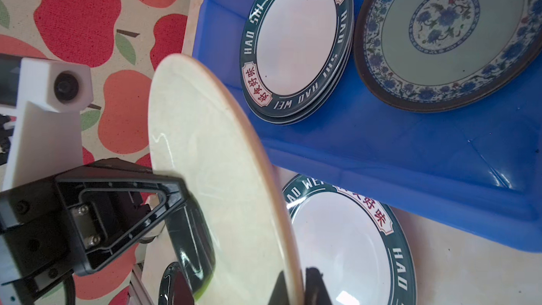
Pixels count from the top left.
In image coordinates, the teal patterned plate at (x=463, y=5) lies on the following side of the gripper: right.
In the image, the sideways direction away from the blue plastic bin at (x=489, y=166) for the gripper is left.
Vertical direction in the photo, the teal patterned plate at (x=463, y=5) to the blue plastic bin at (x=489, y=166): down.
